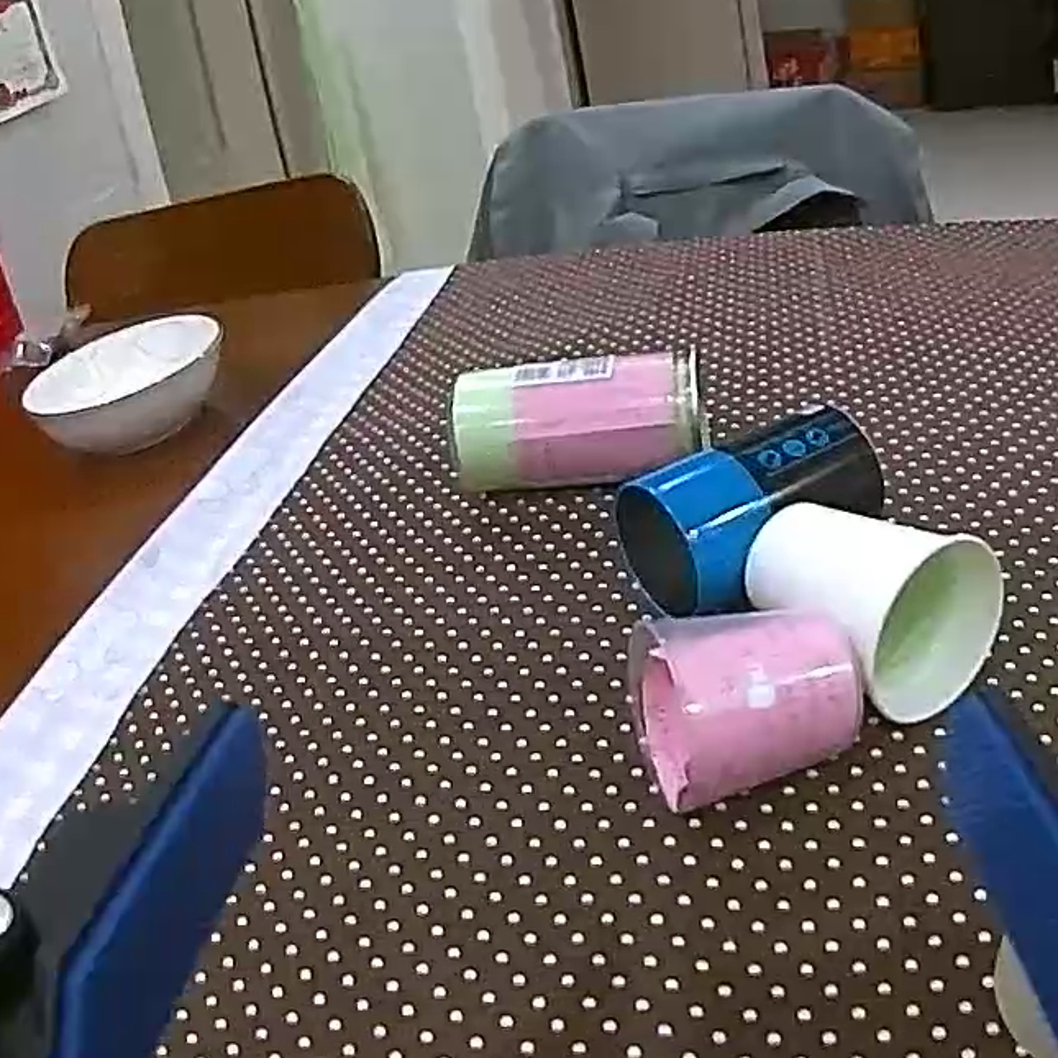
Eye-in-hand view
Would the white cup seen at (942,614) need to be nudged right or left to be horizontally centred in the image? left
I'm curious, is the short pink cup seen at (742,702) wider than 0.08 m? no
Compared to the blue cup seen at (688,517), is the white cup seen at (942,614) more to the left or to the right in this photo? right
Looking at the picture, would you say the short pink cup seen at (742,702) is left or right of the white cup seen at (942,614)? left
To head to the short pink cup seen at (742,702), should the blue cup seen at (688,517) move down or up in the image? down
